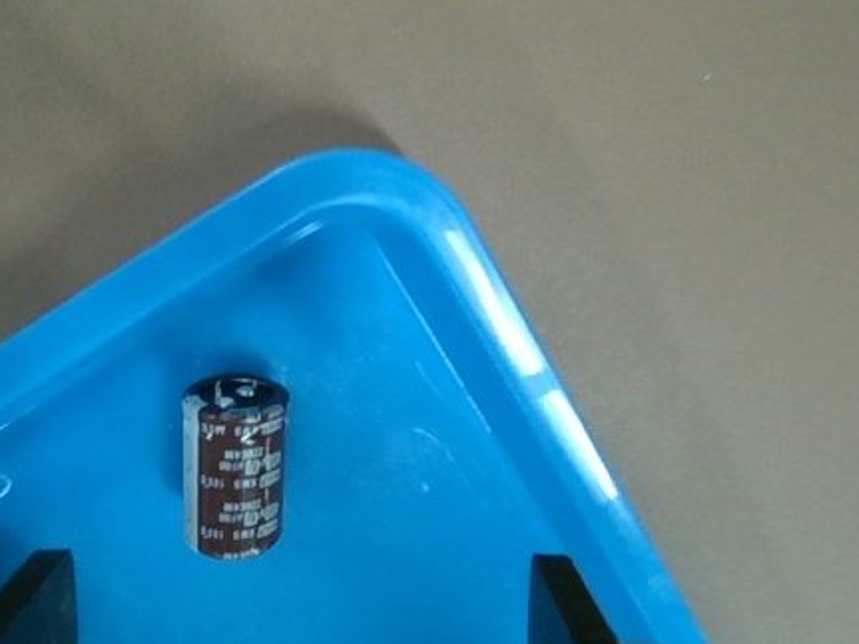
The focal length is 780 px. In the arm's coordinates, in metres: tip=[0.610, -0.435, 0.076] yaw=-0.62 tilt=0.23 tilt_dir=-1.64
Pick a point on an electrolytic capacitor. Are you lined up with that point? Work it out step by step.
Electrolytic capacitor: at (236, 413)
Spot straight below the gripper: (289, 463)
Gap right in the picture ≈ -0.014 m
Gap up in the picture ≈ 0.020 m
Picture right, in the arm's axes = (cos(yaw), sin(yaw)) = (cos(-0.62), sin(-0.62)) = (0.814, -0.581)
Picture up, in the arm's axes = (-sin(yaw), cos(yaw)) = (0.581, 0.814)
Move = gap right × picture right + gap up × picture up = -0.014 × (0.814, -0.581) + 0.020 × (0.581, 0.814) = (0.000, 0.024) m
New position = tip + move = (0.610, -0.435) + (0.000, 0.024) = (0.610, -0.411) m
Distance to move = √(0.000² + 0.024²) = 0.024 m
Lined up (within 0.02 m)? 0.024 ≥ 0.02, so no
